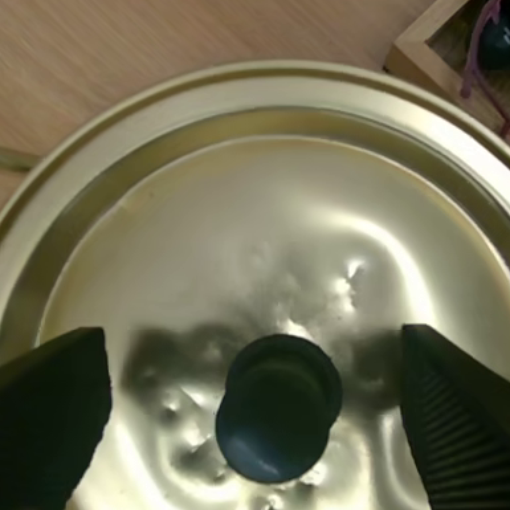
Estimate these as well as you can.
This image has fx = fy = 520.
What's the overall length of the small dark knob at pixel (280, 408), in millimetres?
Around 33 mm, longest side.
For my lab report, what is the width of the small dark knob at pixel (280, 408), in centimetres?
Roughly 2.3 cm.
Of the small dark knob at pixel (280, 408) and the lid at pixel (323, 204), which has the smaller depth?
Closer: the small dark knob
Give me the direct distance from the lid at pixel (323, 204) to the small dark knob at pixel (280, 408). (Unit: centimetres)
The distance is about 5.4 cm.
